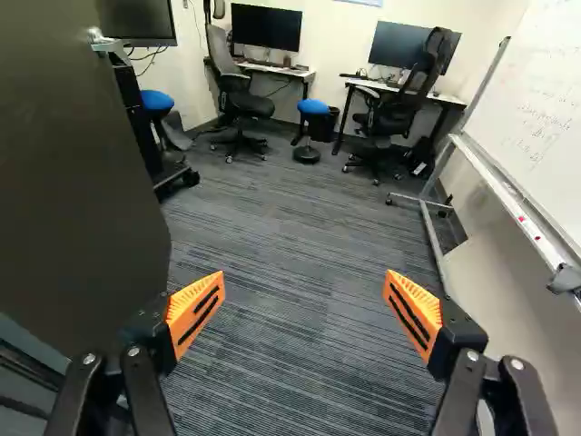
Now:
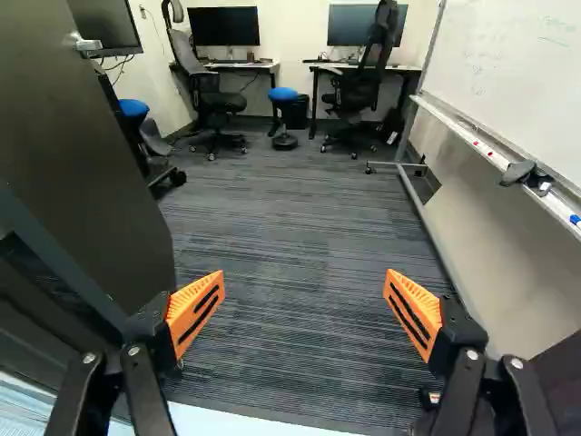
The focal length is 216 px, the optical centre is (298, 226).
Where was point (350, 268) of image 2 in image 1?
[352, 318]
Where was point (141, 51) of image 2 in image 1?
[174, 43]
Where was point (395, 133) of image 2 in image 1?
[423, 164]
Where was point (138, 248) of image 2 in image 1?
[123, 274]
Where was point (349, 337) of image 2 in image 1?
[338, 406]
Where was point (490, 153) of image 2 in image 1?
[538, 237]
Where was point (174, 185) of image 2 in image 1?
[187, 185]
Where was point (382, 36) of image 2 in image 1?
[429, 65]
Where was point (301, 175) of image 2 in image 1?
[317, 196]
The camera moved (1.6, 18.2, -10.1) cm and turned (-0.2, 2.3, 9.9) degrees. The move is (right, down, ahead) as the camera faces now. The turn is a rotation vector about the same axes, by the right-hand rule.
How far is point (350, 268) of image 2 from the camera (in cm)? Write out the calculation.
Match in image 1: (352, 318)
Lens distortion: small
Without the rotation = (352, 318) rotated by (0.2, -2.3, -9.9) degrees = (358, 306)
Disparity in y = 306 - 268 = 38 px
Pixels from centre = 306 - 226 = 80 px
Depth = (focal length * move down - pixels from centre * move ahead) / disparity = (216 * 18.2 - 80 * (-10.1)) / 38 = (3931.2 - (-808)) / 38 = 4739.2 / 38 = 124.7 cm
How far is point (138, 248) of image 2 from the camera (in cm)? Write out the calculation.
Match in image 1: (123, 274)
Lens distortion: small
Without the rotation = (123, 274) rotated by (0.2, -2.3, -9.9) degrees = (120, 306)
Disparity in y = 306 - 248 = 58 px
Pixels from centre = 306 - 226 = 80 px
Depth = (focal length * move down - pixels from centre * move ahead) / disparity = (216 * 18.2 - 80 * (-10.1)) / 58 = (3931.2 - (-808)) / 58 = 4739.2 / 58 = 81.7 cm
